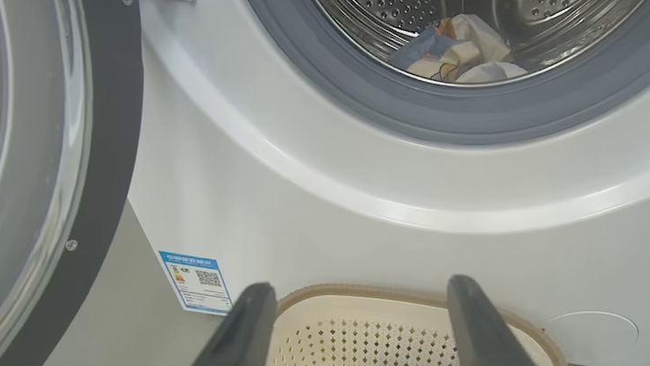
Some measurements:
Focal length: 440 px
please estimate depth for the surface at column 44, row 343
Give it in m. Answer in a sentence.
The surface at column 44, row 343 has a depth from the camera of 0.268 metres.
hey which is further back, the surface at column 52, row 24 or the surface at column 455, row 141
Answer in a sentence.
Of the surface at column 52, row 24 and the surface at column 455, row 141, the one sitting further away is the surface at column 455, row 141.
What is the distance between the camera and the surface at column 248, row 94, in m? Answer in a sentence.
The camera sees the surface at column 248, row 94 at a depth of 0.346 metres.
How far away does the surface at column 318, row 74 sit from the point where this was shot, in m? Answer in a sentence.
From the viewpoint of this photo, the surface at column 318, row 74 is 0.321 metres away.
